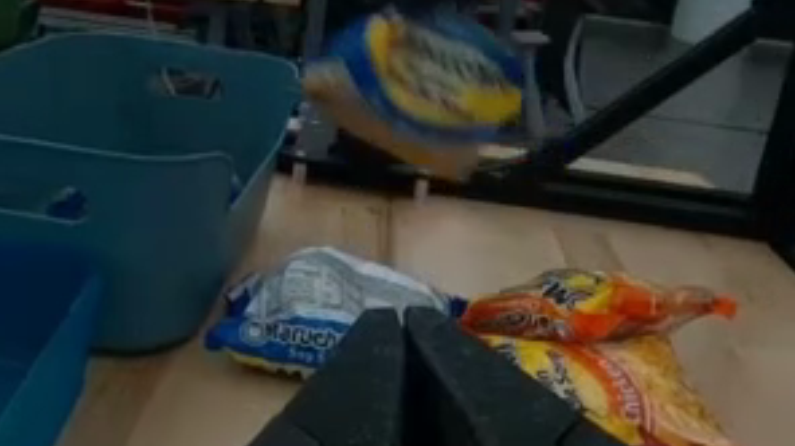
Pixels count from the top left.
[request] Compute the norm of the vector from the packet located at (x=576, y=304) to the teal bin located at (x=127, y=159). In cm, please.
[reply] 25.1 cm.
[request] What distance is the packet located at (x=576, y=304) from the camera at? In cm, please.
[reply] 47.6 cm.
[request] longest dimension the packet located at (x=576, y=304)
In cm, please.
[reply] 16.3 cm.
